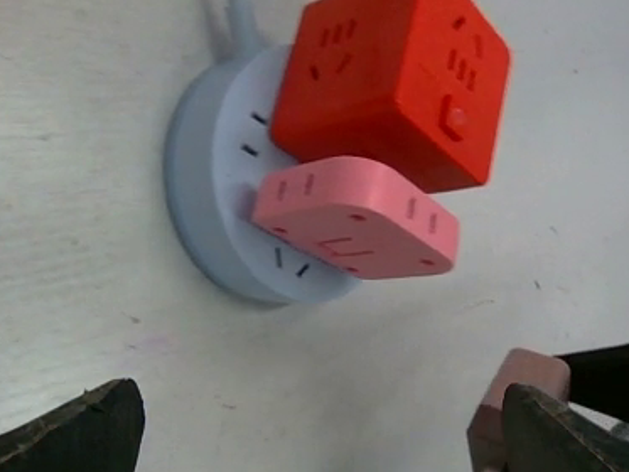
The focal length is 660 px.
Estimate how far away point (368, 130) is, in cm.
21.8
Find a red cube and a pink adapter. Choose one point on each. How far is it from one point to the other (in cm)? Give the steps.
Red cube: pixel (390, 73), depth ≈ 20.6 cm
Pink adapter: pixel (356, 216), depth ≈ 20.8 cm
Offset across the image ≈ 4.6 cm
Depth offset = 20.8 - 20.6 = 0.2 cm
Total distance = √(offset across the image² + depth offset²) = √(4.6² + 0.2²) = 4.6 cm
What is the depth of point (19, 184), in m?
0.206
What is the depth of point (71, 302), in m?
0.221
